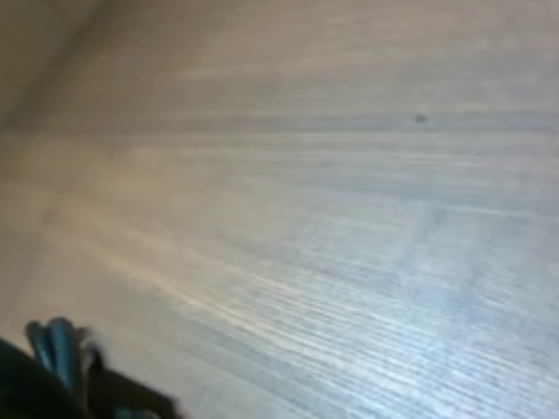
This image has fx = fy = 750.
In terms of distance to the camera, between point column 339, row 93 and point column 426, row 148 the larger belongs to point column 339, row 93.
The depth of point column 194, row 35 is 67.5 centimeters.
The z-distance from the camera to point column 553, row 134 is 37.8 centimeters.
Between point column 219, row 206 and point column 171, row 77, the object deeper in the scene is point column 171, row 77.
